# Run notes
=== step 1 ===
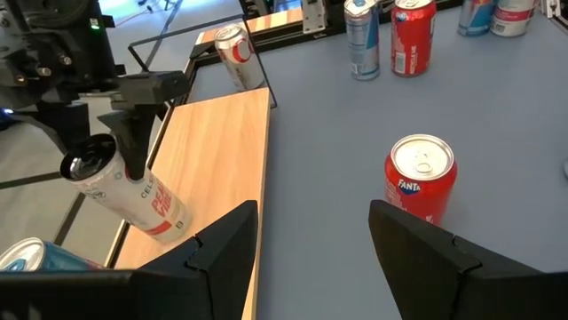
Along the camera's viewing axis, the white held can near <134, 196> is twenty-eight centimetres out.
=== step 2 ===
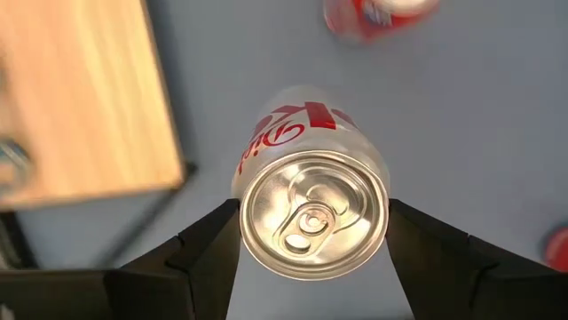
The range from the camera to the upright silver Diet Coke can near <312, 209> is ten centimetres.
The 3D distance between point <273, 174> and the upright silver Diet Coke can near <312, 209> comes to two centimetres.
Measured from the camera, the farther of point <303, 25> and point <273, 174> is point <303, 25>.
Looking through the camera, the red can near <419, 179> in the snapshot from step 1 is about twenty-five centimetres away.
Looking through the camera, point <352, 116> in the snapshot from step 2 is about twenty-nine centimetres away.
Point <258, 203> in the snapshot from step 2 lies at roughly ten centimetres from the camera.
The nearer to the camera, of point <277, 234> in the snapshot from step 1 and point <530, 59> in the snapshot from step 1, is point <277, 234> in the snapshot from step 1.
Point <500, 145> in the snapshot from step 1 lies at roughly thirty-nine centimetres from the camera.
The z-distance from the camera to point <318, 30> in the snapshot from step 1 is sixty-five centimetres.
